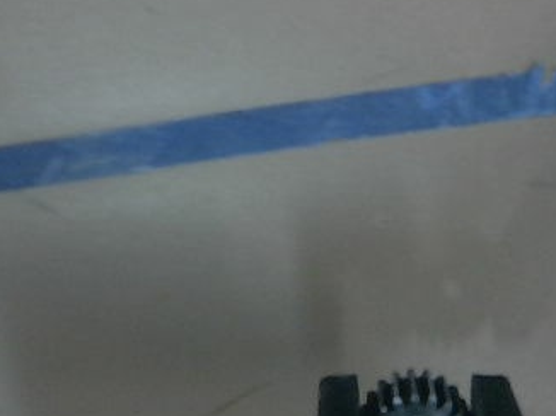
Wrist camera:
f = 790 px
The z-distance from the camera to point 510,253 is 0.193 meters.
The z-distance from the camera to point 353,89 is 0.188 meters.
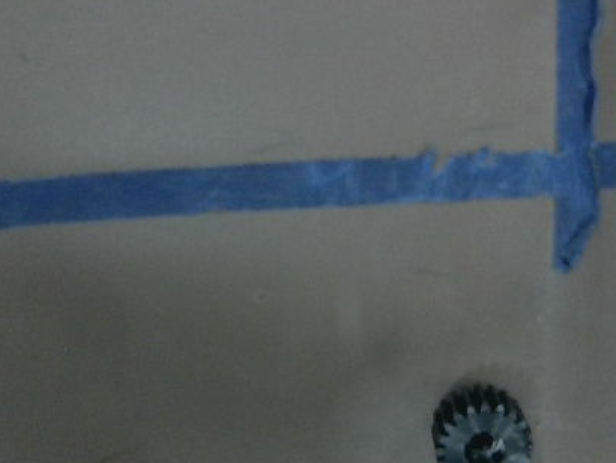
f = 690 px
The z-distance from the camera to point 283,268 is 0.152 meters.
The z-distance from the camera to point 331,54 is 0.142 meters.
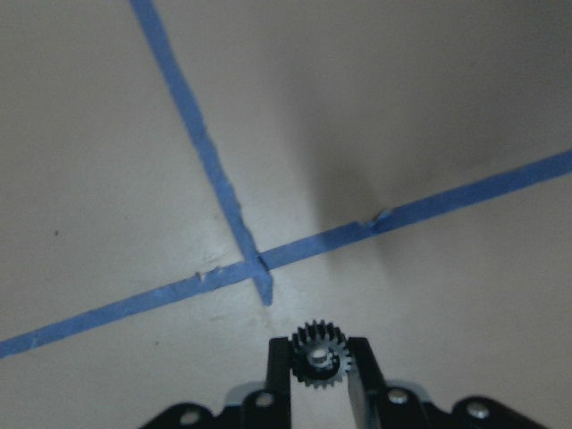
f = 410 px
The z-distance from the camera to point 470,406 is 0.105 meters.
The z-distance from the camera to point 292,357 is 0.148 meters.
